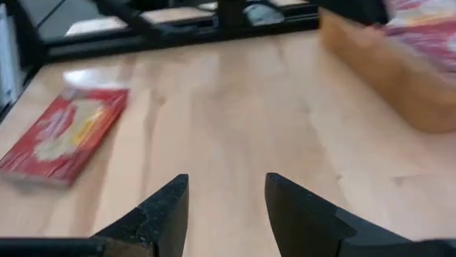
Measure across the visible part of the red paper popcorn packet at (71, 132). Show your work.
Physical span: about 15.6 cm
Opposite edges: (29, 179), (110, 89)
Apparent span = sqrt((110 - 29)^2 + (179 - 89)^2) = 121 px
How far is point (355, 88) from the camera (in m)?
0.329
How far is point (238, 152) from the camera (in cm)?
28.1
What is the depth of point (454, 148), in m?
0.252
